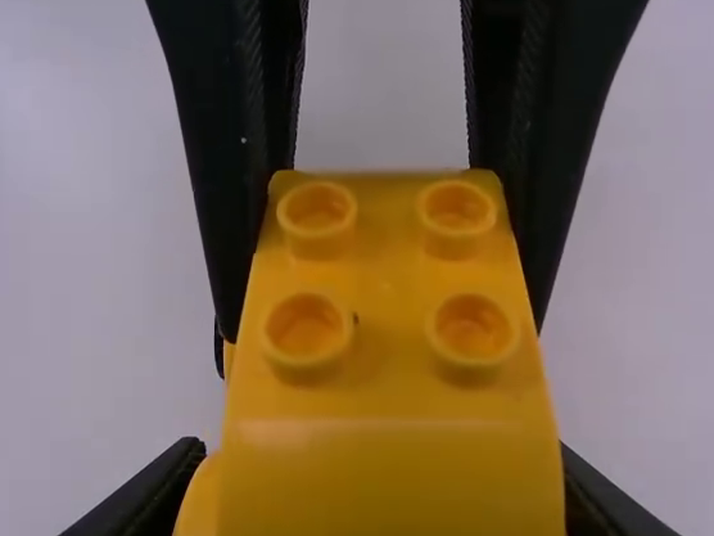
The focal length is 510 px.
Give the depth of the point at (656, 171) relative to the camera.
A) 75 millimeters
B) 247 millimeters
C) 166 millimeters
D) 112 millimeters
C
What's the distance from my viewpoint to the point at (159, 219)?
A) 71 millimeters
B) 141 millimeters
B
I need to know if the point at (347, 95) is closer than 410 millimeters to the camera.
A) Yes
B) No
A
How distant is the point at (407, 120) from the point at (116, 90)?
A) 53 millimeters
B) 195 millimeters
C) 101 millimeters
D) 27 millimeters
C
Work out how far the point at (407, 120) is from the camera's viewpoint.
A) 281 millimeters
B) 174 millimeters
C) 108 millimeters
D) 453 millimeters
B
Checking: how far is the point at (159, 219) from the point at (559, 85)?
A) 309 millimeters
B) 112 millimeters
C) 186 millimeters
B
between the point at (420, 294) and the point at (116, 90) which is further from camera
A) the point at (116, 90)
B) the point at (420, 294)
A
The point at (559, 85) is how far from the camera?
A) 29 millimeters
B) 62 millimeters
C) 14 millimeters
B
